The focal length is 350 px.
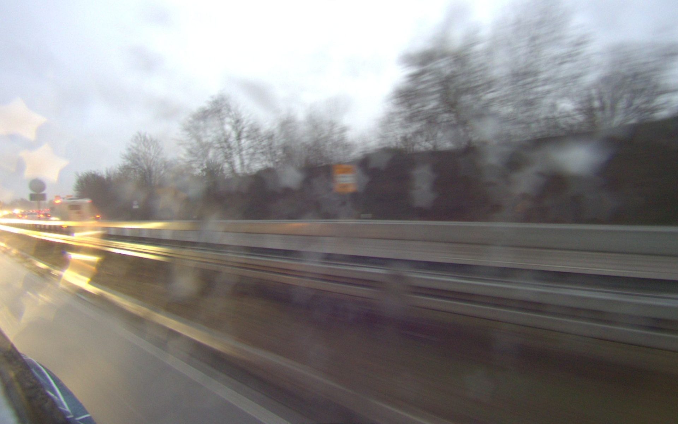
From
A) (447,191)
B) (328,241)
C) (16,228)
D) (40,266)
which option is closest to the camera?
(328,241)

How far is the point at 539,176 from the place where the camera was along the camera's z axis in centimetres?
1995

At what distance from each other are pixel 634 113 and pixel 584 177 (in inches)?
203

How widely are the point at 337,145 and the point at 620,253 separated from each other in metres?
23.6

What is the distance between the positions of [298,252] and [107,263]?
556 cm

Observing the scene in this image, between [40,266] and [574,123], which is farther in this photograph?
[574,123]

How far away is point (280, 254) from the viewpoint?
1136cm

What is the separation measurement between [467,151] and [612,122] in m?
8.19

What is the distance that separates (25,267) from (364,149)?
20.9 metres

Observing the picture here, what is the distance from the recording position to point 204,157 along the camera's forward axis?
4405 centimetres

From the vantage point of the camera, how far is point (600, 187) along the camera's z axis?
16122mm

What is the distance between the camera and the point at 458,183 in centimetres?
2190

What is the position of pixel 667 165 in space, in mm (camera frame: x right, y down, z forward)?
(16384, -2146, 17299)

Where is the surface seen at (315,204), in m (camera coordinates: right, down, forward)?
(-1.57, -0.56, 30.38)

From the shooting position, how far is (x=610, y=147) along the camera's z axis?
19.1 metres

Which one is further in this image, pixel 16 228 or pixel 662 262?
pixel 16 228

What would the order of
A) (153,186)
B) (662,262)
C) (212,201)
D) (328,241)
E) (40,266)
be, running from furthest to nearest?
(153,186), (212,201), (40,266), (328,241), (662,262)

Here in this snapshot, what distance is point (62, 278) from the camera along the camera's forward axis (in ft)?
28.8

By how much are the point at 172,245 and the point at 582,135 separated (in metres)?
21.9

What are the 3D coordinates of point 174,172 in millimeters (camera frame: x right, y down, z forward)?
(-20941, -4841, 46280)

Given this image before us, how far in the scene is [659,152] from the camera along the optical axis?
58.3 ft

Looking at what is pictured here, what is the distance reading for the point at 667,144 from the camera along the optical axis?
17.6 metres

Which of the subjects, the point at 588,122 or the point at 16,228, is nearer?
the point at 588,122
